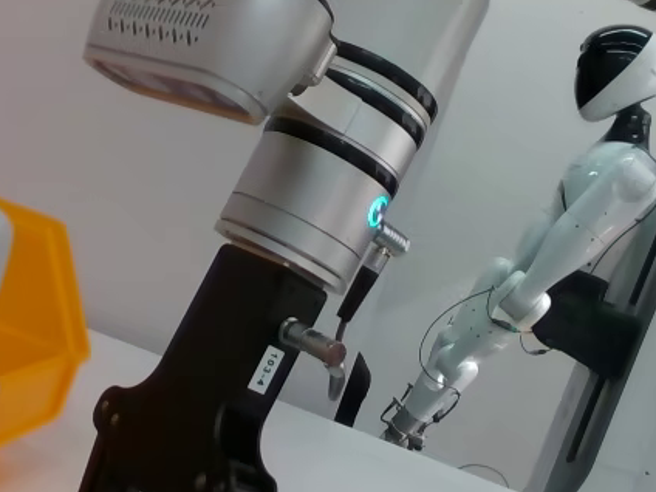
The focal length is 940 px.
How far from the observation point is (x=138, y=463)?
0.349 m

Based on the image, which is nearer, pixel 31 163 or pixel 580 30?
pixel 31 163

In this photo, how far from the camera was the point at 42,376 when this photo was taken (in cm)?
45.6

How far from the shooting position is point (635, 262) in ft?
6.467

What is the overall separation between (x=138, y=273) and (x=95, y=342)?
86 mm

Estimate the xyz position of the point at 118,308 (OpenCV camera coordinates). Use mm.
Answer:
(-178, 53, 804)

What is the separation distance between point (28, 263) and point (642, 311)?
65.74 inches

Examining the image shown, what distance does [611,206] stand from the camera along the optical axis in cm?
185.0

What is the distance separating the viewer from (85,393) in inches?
24.10

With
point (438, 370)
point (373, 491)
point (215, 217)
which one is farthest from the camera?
point (438, 370)

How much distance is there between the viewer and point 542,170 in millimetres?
2592

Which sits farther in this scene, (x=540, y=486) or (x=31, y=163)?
(x=540, y=486)

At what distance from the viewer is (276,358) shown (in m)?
0.355

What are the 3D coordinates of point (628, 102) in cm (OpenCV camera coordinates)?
(64.5, -30.7, 202.7)

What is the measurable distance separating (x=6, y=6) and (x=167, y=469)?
1.861 feet

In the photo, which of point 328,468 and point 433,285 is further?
point 433,285

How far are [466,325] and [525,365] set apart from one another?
2.088 ft

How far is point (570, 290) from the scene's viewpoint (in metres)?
1.951

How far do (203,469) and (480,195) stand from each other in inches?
92.46

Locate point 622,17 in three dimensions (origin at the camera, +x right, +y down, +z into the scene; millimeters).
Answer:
(780, -604, 2517)

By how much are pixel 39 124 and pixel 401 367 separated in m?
2.009

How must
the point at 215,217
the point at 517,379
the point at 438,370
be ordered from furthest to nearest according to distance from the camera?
the point at 517,379 > the point at 438,370 > the point at 215,217

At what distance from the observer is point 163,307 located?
2.629 feet
